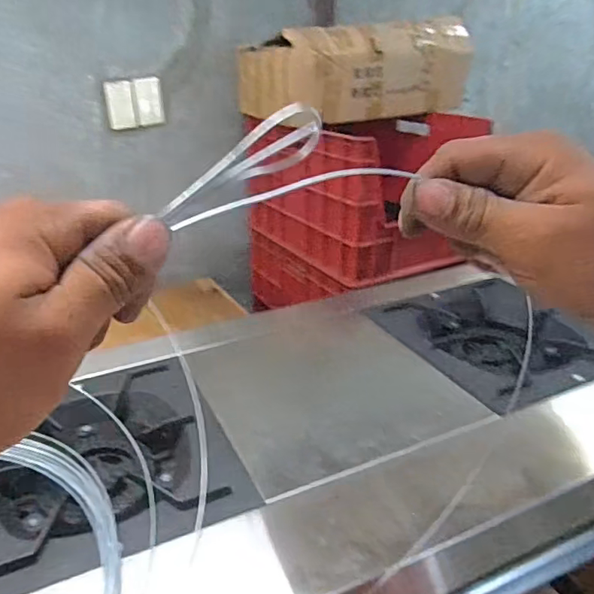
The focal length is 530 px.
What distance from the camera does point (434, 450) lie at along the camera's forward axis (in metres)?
0.594

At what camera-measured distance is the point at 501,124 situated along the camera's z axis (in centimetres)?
219.6

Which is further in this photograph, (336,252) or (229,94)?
(229,94)

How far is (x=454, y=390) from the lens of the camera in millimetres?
701

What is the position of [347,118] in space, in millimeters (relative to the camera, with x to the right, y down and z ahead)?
(117, -427, 1267)

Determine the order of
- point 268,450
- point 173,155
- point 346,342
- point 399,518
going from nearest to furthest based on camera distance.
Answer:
point 399,518, point 268,450, point 346,342, point 173,155

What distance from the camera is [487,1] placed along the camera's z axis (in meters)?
1.825

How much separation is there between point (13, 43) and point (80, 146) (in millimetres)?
283

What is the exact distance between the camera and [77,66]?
1266 mm

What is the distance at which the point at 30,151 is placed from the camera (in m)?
1.301

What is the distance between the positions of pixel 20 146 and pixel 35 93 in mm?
140

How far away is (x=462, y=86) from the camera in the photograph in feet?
4.502

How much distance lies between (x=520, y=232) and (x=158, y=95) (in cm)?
132.7

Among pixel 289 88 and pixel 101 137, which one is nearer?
pixel 289 88

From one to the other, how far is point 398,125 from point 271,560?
4.124 ft

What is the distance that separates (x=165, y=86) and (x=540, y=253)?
1332 mm

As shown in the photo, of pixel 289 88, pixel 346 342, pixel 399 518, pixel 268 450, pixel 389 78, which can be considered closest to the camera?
pixel 399 518

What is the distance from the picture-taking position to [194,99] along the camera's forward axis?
139.1 centimetres

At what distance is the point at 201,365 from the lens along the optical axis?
27.23 inches

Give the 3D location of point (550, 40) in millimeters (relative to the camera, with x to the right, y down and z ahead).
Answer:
(907, -928, 1993)

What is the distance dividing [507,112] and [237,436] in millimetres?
2044

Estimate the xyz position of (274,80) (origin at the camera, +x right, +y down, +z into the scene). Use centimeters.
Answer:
(-5.7, -50.5, 121.1)
